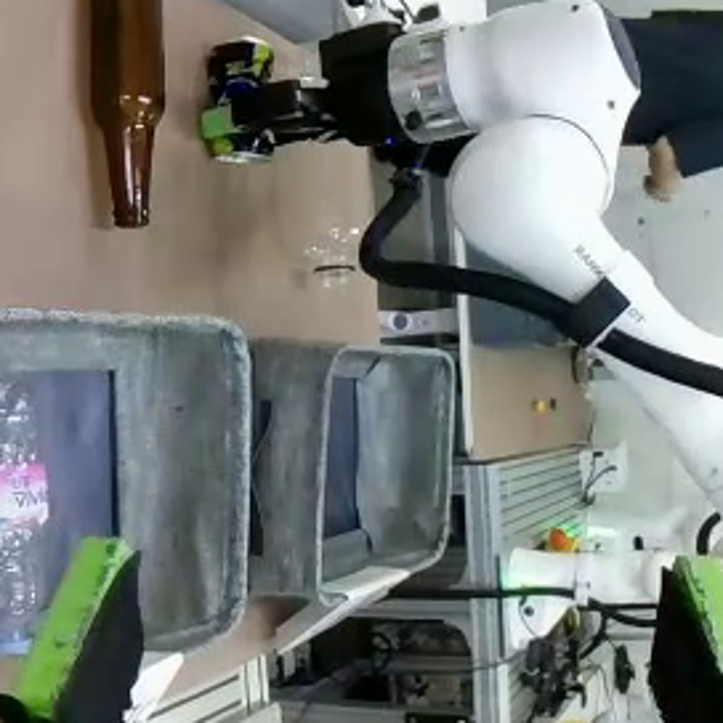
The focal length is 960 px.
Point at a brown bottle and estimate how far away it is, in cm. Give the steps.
Location: (128, 51)
Edge pixels: (91, 95), (163, 95)
Span in pixels = 163 - 91 = 72 px
Actual span: about 5.2 cm
Depth = focal length * actual span / span in pixels = 960 * 5.2 / 72 = 69.3 cm
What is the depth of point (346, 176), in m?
1.07
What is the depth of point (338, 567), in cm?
94.0
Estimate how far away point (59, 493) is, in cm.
62.1
